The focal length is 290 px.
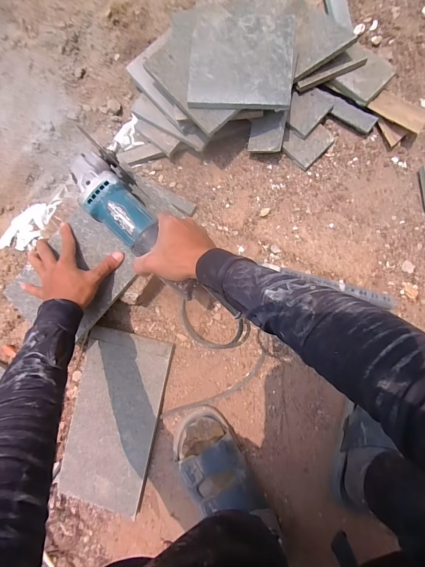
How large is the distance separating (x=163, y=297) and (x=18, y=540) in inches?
14.06

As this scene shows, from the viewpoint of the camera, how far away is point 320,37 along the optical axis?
1.445 feet

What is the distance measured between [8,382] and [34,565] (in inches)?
6.17

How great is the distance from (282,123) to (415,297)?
0.351 metres

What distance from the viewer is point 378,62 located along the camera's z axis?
46.3 centimetres

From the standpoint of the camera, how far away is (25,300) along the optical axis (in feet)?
1.595

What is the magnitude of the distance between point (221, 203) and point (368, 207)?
249mm

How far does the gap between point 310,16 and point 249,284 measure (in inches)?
17.78

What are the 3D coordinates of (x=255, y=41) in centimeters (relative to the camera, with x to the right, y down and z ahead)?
(6.3, -35.5, 42.9)

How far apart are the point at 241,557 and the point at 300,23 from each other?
2.244 feet

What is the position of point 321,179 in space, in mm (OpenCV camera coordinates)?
(186, -176, 498)

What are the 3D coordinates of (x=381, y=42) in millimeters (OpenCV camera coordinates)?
(287, -409, 497)

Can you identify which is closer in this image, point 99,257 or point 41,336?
point 41,336

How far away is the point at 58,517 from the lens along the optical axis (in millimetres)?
549

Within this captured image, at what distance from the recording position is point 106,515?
53.3 cm

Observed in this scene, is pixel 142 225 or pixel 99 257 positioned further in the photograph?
pixel 99 257

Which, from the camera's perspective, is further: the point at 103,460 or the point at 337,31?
the point at 103,460

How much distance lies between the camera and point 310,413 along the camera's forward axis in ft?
1.588

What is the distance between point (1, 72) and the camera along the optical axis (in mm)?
540

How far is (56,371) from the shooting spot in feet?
1.080

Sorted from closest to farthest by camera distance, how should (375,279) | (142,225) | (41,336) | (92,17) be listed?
(41,336) → (142,225) → (375,279) → (92,17)

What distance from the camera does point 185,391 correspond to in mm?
506

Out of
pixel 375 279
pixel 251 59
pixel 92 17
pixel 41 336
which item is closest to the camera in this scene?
pixel 41 336
